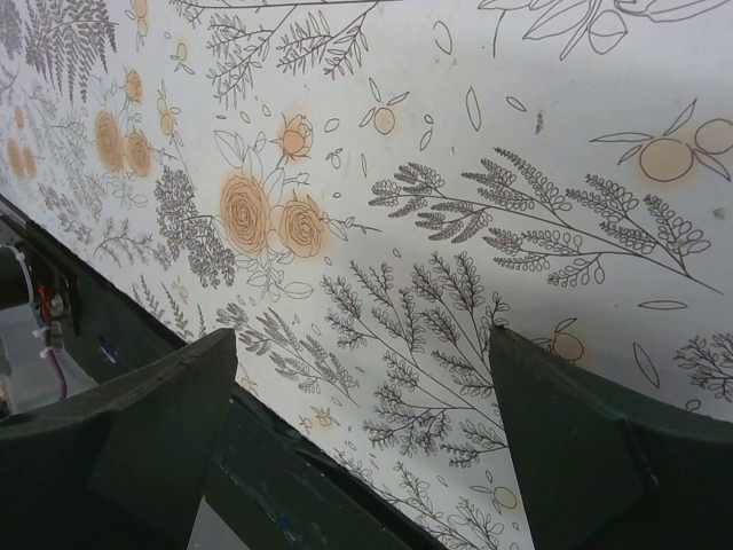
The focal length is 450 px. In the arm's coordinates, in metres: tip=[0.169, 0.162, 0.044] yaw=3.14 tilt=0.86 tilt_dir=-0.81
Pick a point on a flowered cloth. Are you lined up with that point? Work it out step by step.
Flowered cloth: at (458, 172)
Going straight down, the gripper lands at: (417, 310)
Offset right in the image ≈ 0.015 m
Offset up in the image ≈ 0.053 m
Image right, in the arm's axes = (cos(yaw), sin(yaw)) = (cos(3.14), sin(3.14)) = (-1.000, 0.002)
Image up, in the arm's axes = (-sin(yaw), cos(yaw)) = (-0.002, -1.000)
Move = offset right × image right + offset up × image up = 0.015 × (-1.000, 0.002) + 0.053 × (-0.002, -1.000) = (-0.015, -0.053) m
New position = tip + move = (0.169, 0.162) + (-0.015, -0.053) = (0.154, 0.109) m
Length of the move = √((-0.015)² + (-0.053)²) = 0.055 m
Lined up (within 0.02 m)? 0.055 ≥ 0.02, so no
